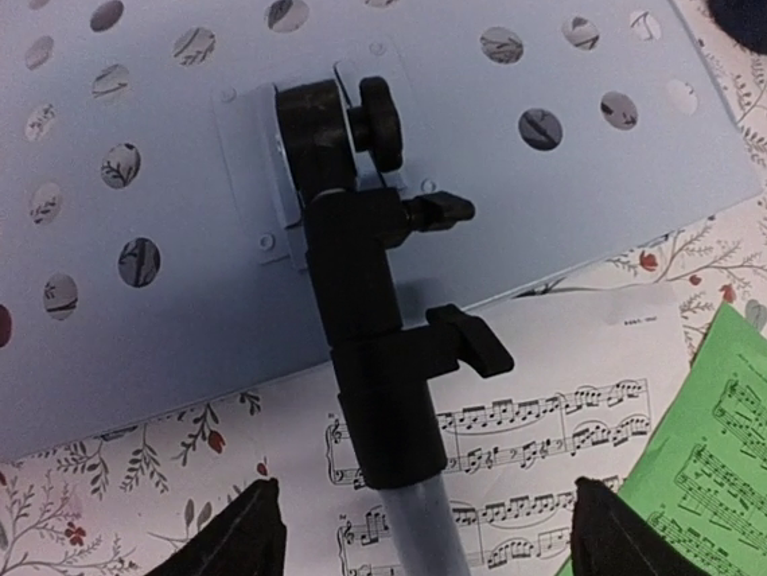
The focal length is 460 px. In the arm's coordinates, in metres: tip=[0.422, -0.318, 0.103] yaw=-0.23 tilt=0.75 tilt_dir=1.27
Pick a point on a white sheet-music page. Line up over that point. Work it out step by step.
White sheet-music page: at (565, 401)
Where the gripper would land: (423, 492)
Gap right in the picture ~ 0.070 m
Gap up in the picture ~ 0.025 m
Picture right, in the arm's axes = (cos(yaw), sin(yaw)) = (cos(-0.23), sin(-0.23)) = (0.974, -0.228)
Picture up, in the arm's axes = (-sin(yaw), cos(yaw)) = (0.228, 0.974)
Move = gap right * picture right + gap up * picture up = 0.070 * (0.974, -0.228) + 0.025 * (0.228, 0.974) = (0.074, 0.008) m
Goal = tip + move = (0.422, -0.318) + (0.074, 0.008) = (0.496, -0.310) m
Distance to move = sqrt(0.074**2 + 0.008**2) = 0.074 m
Lined up before moving (within 0.02 m)? 0.074 >= 0.02, so no
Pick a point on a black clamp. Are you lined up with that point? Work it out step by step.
Black clamp: at (384, 361)
Where the gripper would land: (423, 492)
Gap right in the picture ~ -0.010 m
Gap up in the picture ~ 0.035 m
Picture right, in the arm's axes = (cos(yaw), sin(yaw)) = (cos(-0.23), sin(-0.23)) = (0.974, -0.228)
Picture up, in the arm's axes = (-sin(yaw), cos(yaw)) = (0.228, 0.974)
Move = gap right * picture right + gap up * picture up = -0.010 * (0.974, -0.228) + 0.035 * (0.228, 0.974) = (-0.002, 0.036) m
Goal = tip + move = (0.422, -0.318) + (-0.002, 0.036) = (0.420, -0.282) m
Distance to move = sqrt((-0.002)**2 + 0.036**2) = 0.036 m
Lined up (within 0.02 m)? 0.036 >= 0.02, so no
